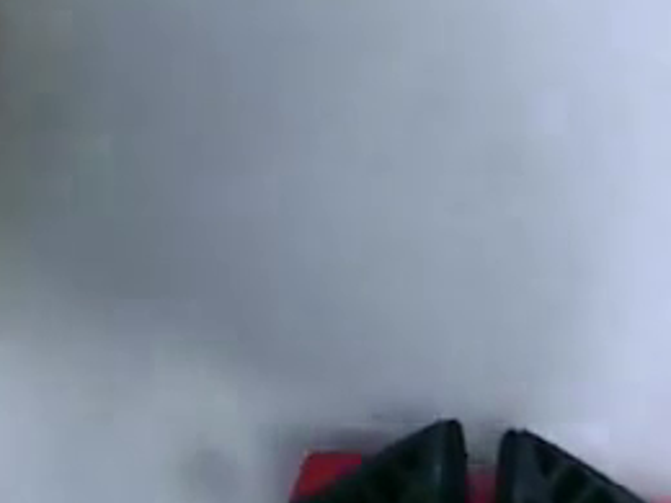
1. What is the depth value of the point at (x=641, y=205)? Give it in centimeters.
11.7 centimeters
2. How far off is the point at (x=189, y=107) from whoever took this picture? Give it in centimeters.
12.5 centimeters
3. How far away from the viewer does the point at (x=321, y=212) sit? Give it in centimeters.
12.6 centimeters
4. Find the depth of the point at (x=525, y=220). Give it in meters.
0.120 meters
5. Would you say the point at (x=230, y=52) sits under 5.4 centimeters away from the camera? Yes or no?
no
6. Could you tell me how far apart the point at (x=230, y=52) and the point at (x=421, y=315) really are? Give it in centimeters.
3.4 centimeters
